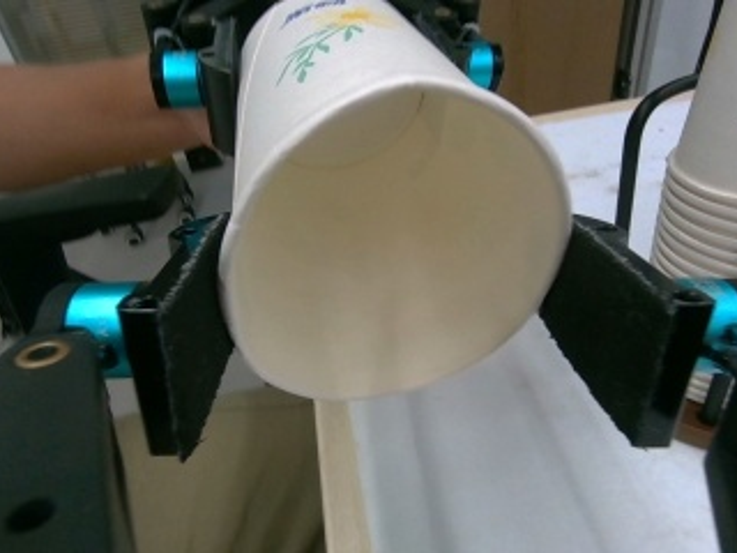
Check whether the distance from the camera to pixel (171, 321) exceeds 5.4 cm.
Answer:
Yes
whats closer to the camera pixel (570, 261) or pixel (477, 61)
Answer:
pixel (570, 261)
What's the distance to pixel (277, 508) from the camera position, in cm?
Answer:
34.8
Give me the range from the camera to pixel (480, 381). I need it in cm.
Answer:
26.2
